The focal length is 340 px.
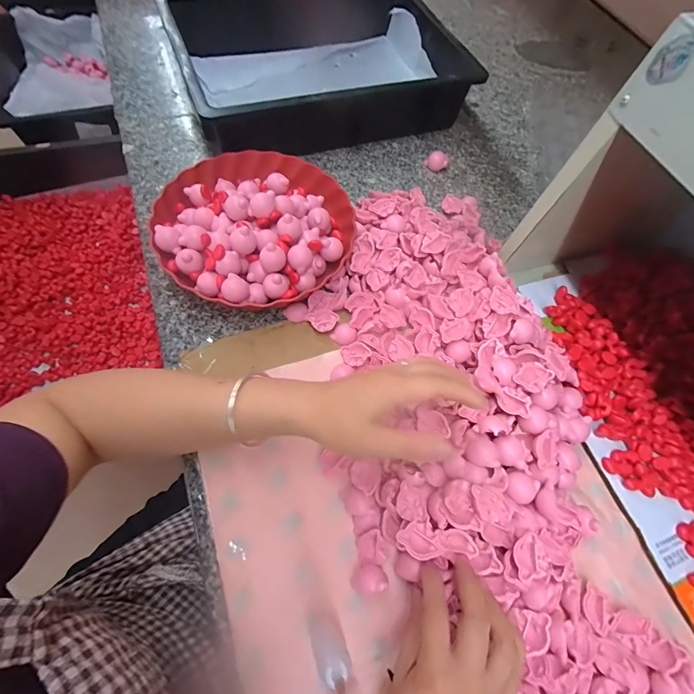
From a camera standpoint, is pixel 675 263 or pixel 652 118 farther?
pixel 675 263

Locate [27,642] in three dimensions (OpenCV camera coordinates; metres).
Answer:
(-0.161, 0.148, 0.173)

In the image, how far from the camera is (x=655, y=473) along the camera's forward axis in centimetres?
35.3

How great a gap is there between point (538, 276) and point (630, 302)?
11.0 cm

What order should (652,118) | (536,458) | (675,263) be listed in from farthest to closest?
(675,263) > (536,458) > (652,118)

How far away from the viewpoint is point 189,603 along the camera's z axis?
1.231ft

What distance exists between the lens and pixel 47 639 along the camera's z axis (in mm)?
188

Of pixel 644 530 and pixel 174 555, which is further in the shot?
pixel 174 555

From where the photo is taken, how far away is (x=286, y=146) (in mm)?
528

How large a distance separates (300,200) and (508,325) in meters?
0.290

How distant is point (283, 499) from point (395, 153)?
542 millimetres

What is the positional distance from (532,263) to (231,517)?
1.508ft

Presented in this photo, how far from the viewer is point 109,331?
61.6cm

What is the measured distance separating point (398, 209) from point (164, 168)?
0.344 meters

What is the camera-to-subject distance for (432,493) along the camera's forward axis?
12.38 inches

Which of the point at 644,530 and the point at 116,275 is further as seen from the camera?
the point at 116,275

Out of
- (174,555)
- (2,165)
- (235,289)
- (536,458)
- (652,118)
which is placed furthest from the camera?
(2,165)

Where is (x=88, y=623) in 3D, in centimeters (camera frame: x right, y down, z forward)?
(-16.6, 17.8, 22.1)

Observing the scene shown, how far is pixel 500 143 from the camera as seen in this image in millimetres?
606

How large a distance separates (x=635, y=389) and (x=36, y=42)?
1.397m

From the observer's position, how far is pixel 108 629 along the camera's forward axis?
23.3 cm

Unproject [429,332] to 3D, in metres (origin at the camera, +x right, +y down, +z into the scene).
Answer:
(0.093, -0.017, 0.391)

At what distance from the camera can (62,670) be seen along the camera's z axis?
0.596 ft
